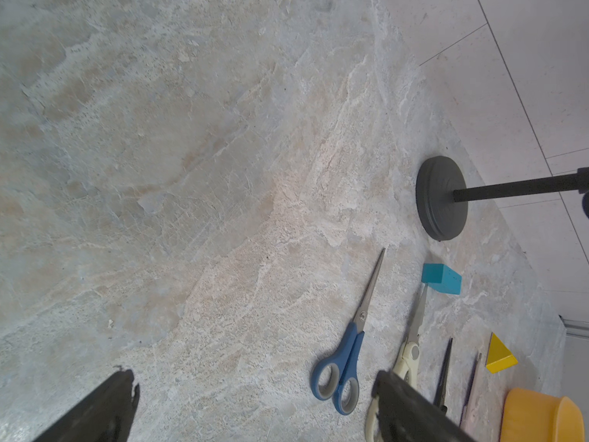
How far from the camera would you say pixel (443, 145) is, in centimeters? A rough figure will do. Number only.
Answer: 43
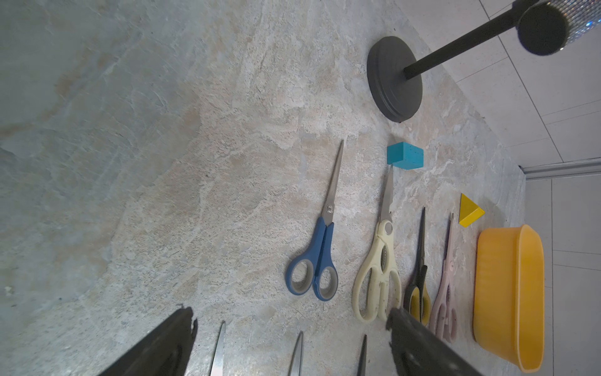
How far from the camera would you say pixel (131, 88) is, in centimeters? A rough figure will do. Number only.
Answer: 15
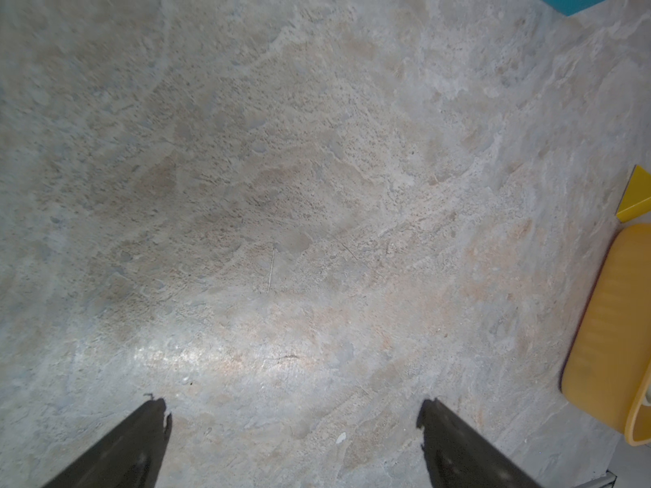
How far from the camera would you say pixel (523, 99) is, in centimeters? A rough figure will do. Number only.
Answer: 23
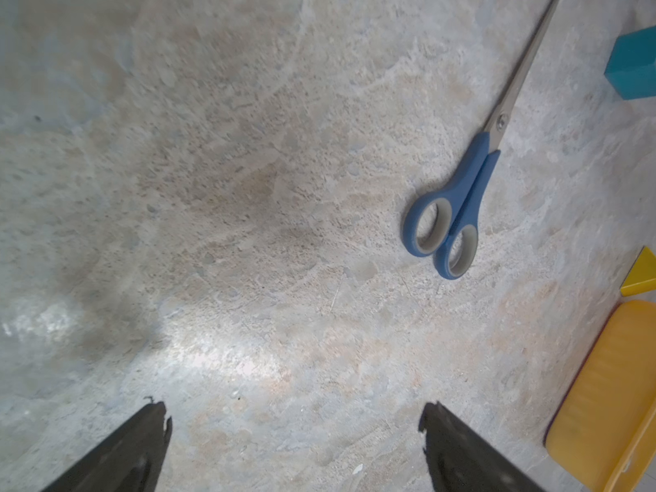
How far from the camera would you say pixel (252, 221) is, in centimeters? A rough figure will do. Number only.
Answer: 12
